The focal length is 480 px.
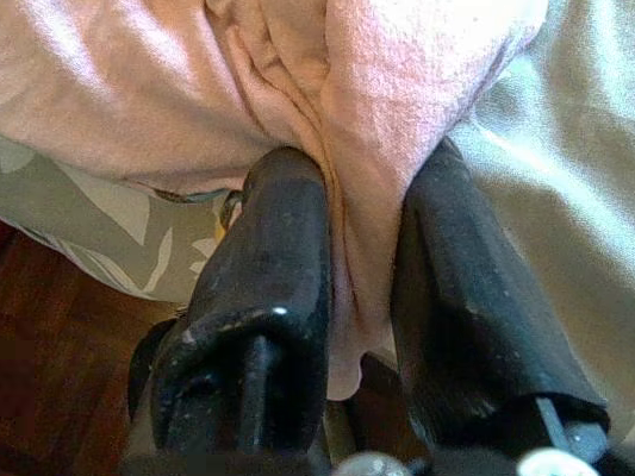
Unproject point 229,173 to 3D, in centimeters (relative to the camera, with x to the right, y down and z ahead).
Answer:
(-1.9, -1.4, 10.1)

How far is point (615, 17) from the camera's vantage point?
0.291 feet

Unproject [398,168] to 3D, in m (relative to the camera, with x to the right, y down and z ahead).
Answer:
(0.011, -0.010, 0.066)

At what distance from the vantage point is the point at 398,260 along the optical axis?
7.1cm

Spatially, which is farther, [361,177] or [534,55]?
[534,55]

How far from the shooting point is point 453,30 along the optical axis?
0.212ft

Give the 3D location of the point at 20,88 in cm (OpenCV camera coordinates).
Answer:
(-6.5, -3.3, 10.5)

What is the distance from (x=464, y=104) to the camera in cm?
6.8

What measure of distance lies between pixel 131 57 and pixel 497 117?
0.07m

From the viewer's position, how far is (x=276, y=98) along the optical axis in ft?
0.27

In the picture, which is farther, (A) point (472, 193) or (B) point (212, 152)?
(B) point (212, 152)

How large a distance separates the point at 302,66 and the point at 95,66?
4.6 cm

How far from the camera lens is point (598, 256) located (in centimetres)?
8.8

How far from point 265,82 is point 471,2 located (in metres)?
0.04

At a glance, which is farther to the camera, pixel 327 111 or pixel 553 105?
pixel 553 105

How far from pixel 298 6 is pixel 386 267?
1.69 inches

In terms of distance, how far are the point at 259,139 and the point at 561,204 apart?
5.9 centimetres

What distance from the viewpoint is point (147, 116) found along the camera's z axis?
9.7cm

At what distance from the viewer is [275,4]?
7.6 centimetres

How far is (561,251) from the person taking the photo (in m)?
0.09

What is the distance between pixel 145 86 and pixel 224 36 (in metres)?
0.02
